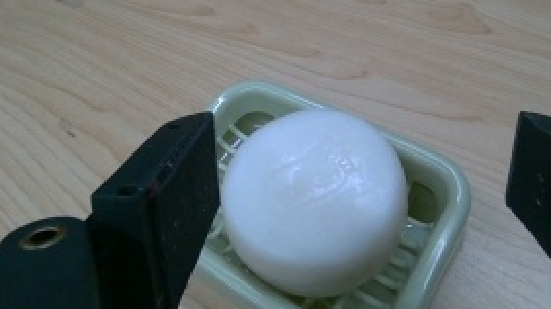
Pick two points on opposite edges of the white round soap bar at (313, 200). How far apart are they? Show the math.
True size ≈ 6.5 cm
Edge pixels: (313, 111), (313, 295)
Apparent size = 295 - 111 = 184 px
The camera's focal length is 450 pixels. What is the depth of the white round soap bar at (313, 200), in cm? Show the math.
Depth = focal length * true size / apparent size = 450 * 6.5 / 184 = 15.9 cm
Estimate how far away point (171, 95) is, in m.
0.257
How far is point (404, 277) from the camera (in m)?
0.157
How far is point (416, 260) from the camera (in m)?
0.158
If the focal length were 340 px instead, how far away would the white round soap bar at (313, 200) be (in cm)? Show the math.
Depth = focal length * true size / apparent size = 340 * 6.5 / 184 = 12.0 cm
